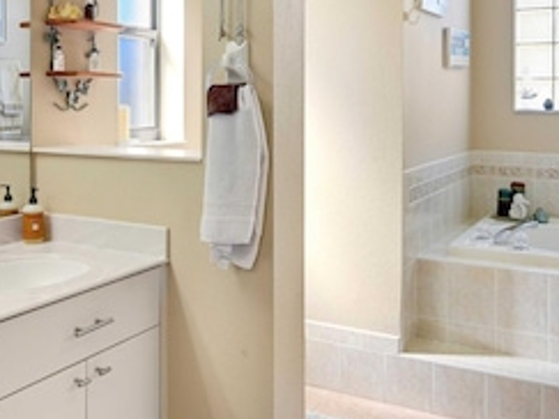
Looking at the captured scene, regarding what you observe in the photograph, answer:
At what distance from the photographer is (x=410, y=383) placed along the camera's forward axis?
3231 millimetres

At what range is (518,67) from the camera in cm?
434

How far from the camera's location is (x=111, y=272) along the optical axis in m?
2.06

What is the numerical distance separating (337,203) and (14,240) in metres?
1.54

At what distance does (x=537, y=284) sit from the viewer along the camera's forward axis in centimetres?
322

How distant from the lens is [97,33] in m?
2.77

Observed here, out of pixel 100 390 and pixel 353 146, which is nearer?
pixel 100 390

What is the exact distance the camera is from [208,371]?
2267mm

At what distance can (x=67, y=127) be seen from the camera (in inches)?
105

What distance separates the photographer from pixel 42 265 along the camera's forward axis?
2227 millimetres

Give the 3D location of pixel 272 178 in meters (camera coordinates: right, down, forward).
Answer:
(-0.03, -0.11, 2.09)

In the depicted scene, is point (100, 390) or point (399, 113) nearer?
point (100, 390)

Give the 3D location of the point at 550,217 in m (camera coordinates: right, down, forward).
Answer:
(1.65, 0.01, 4.28)

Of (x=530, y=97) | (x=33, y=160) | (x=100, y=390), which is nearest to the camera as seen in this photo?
(x=100, y=390)

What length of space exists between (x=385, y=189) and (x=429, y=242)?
54cm

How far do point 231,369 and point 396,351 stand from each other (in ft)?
4.03

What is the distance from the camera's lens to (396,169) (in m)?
3.12

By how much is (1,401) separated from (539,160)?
140 inches

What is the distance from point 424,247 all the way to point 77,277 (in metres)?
2.00

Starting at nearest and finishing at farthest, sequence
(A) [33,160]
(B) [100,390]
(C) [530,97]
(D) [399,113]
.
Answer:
(B) [100,390] < (A) [33,160] < (D) [399,113] < (C) [530,97]

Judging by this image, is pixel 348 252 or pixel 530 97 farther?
pixel 530 97

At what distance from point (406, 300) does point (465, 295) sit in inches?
12.4

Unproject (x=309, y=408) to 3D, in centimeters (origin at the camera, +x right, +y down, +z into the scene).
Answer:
(12, 87, 321)
